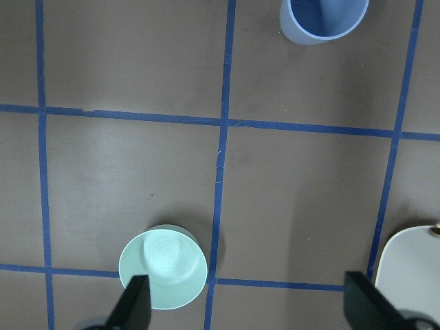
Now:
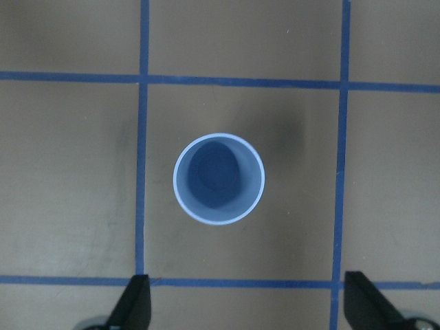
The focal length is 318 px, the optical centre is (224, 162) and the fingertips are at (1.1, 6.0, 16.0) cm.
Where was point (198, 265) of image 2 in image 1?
[276, 110]
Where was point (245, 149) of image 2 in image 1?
out of view
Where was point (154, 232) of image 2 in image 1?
[239, 77]
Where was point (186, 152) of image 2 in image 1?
out of view
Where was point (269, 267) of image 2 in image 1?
[339, 114]
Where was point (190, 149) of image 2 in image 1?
out of view
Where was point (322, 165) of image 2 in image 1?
[398, 21]
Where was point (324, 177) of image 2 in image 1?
[399, 34]
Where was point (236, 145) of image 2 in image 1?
out of view
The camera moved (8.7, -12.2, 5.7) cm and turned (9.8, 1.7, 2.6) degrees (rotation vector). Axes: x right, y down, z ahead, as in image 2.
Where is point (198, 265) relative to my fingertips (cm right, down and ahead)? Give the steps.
In image 1: (276, 110)
Lens distortion: small
Corrected for the turn = (276, 110) rotated by (-9.8, -1.7, -2.6) degrees = (265, 163)
Parallax in y = 163 - 265 = -102 px
Pixels from centre = 163 - 162 = 1 px
Depth = (focal length * move down - pixels from centre * move ahead) / parallax = (318 * (-12.2) - 1 * 5.7) / (-102) = (-3879.6 - 5.7) / (-102) = -3885.3 / (-102) = 38.1 cm
Right of the camera = (x - centre x) * depth / focal length = (198 - 224) * 38.1 / 318 = -3.1 cm
Down from the camera = (y - centre y) * depth / focal length = (265 - 162) * 38.1 / 318 = 12.3 cm
From the fingertips = (right, down, depth) - fingertips = (-3.1, 12.3, 38.1) - (1.1, 6.0, 16.0) = (-4.2, 6.3, 22.1) cm
If I closed now, would that point be between the fingertips? no
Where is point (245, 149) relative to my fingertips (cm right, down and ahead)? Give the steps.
In image 1: out of view, so can't triangulate
Depth by eye ≈ 29.2 cm
Right of the camera = (x - centre x) * depth / focal length = (245 - 224) * 29.2 / 318 = 1.9 cm
Down from the camera = (y - centre y) * depth / focal length = (149 - 162) * 29.2 / 318 = -1.2 cm
From the fingertips = (right, down, depth) - fingertips = (1.9, -1.2, 29.2) - (1.1, 6.0, 16.0) = (0.8, -7.2, 13.2) cm
If I closed now, would that point be between the fingertips? no
